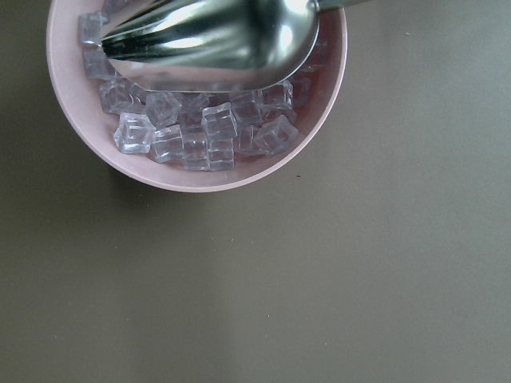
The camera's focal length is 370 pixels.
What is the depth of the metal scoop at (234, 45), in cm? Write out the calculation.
Physical span ≈ 14.4 cm
Edges: (102, 45), (313, 45)
Span in pixels = 313 − 102 = 211 px
Depth = focal length × physical span / span in pixels = 370 × 14.4 / 211 = 25.3 cm
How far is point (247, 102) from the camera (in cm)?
27.5
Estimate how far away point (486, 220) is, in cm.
34.3
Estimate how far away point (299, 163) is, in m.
0.342
